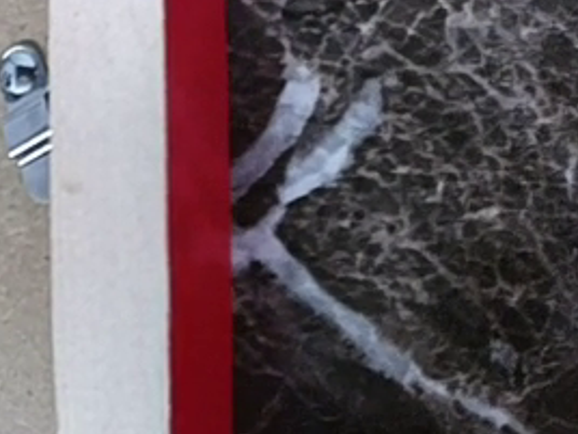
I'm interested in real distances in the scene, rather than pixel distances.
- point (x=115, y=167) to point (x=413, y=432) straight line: 5.0 centimetres.
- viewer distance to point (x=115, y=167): 8.3 centimetres.
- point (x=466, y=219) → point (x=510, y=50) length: 2.2 centimetres.
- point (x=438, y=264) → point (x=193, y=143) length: 3.4 centimetres.
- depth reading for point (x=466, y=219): 9.1 centimetres.
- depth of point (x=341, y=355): 9.6 centimetres.
